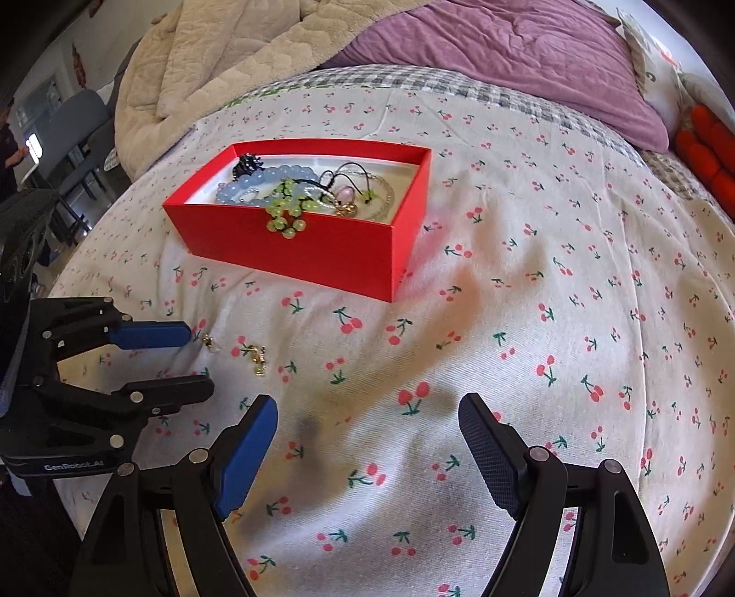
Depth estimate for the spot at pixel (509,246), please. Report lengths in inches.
6.7in
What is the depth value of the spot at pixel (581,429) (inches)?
4.3in
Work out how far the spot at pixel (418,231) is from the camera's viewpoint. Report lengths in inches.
7.7in
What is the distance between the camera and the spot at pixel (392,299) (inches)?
6.4in
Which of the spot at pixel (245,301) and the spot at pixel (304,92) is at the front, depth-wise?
The spot at pixel (245,301)
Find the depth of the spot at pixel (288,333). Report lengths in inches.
6.2in
